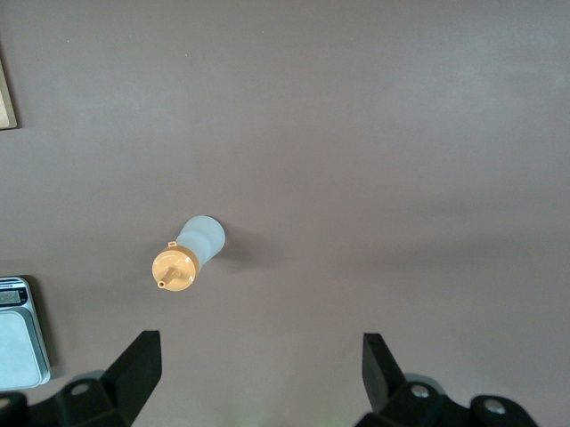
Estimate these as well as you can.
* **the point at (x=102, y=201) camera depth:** 55.9 cm
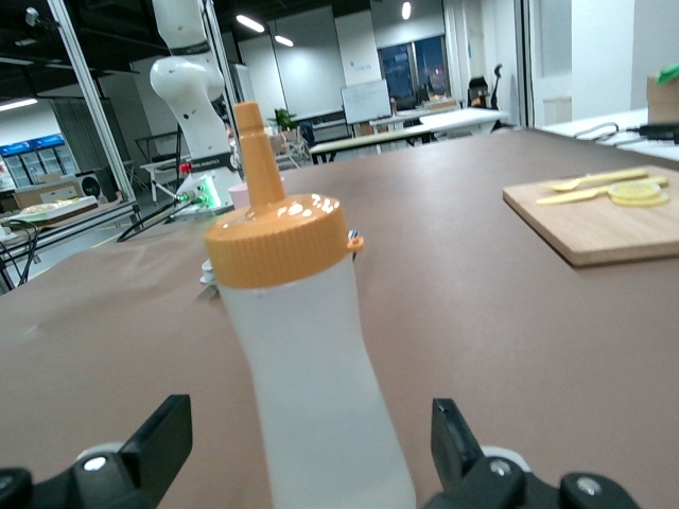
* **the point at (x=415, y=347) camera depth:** 33.7 cm
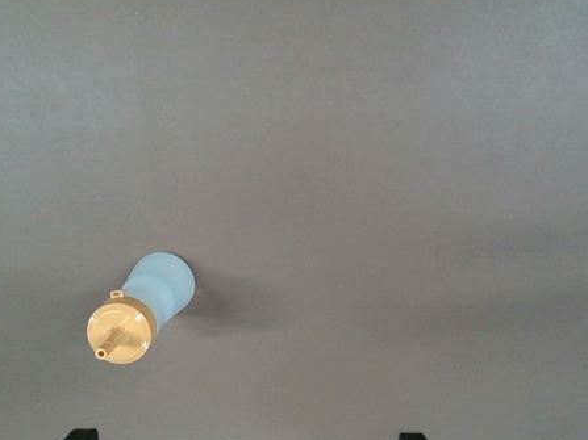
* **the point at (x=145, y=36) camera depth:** 52.1 cm
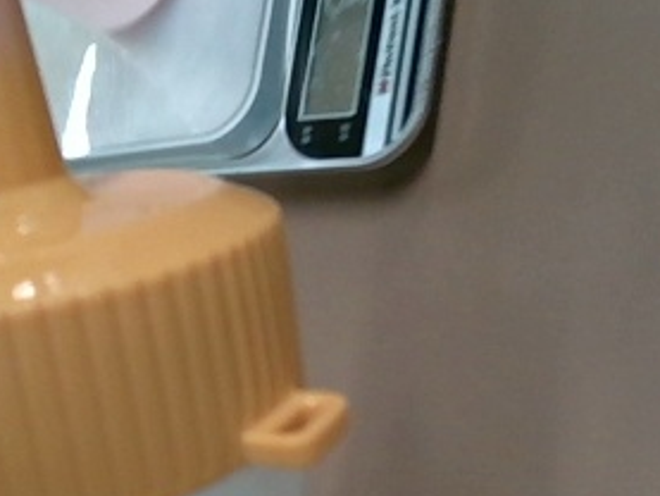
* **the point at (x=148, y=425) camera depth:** 7.6 cm
